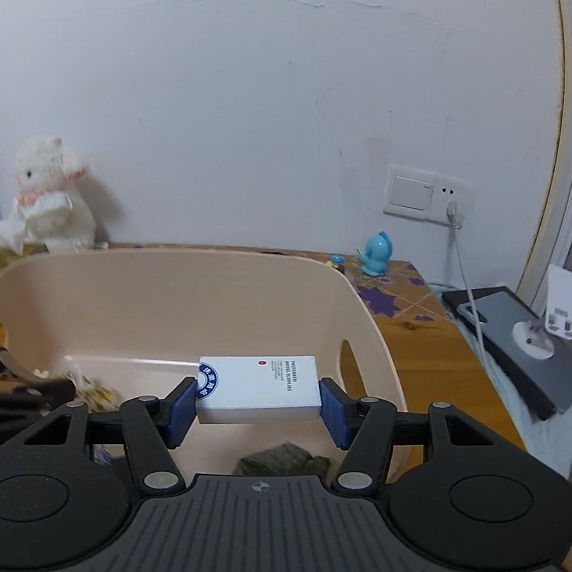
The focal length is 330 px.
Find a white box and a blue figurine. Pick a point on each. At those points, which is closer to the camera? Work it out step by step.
White box: at (263, 388), depth ≈ 12.8 cm
Blue figurine: at (378, 247), depth ≈ 48.6 cm
Depths: 12.8 < 48.6
Closer: white box
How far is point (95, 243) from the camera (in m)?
0.555
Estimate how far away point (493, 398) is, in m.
0.293
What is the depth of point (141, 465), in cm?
6.1
